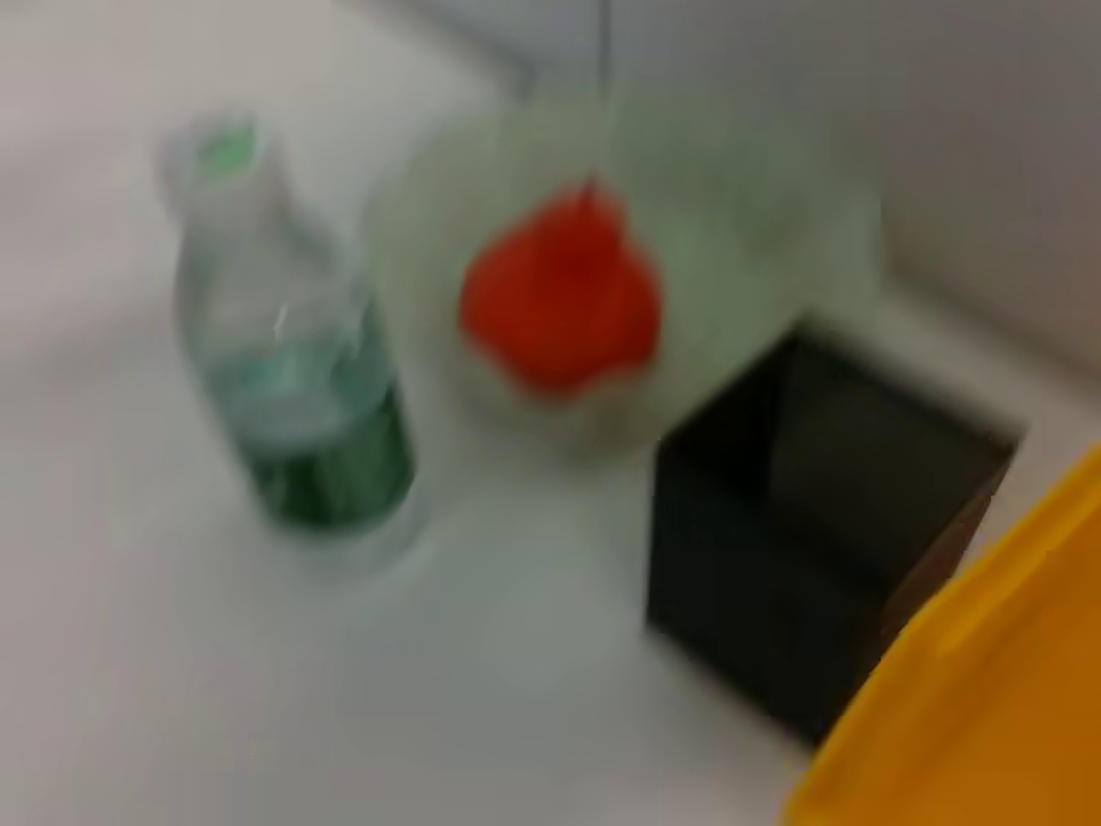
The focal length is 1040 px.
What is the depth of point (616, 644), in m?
0.354
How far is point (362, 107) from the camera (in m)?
0.578
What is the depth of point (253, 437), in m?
0.317
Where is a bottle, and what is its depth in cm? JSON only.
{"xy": [277, 319], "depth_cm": 29.0}
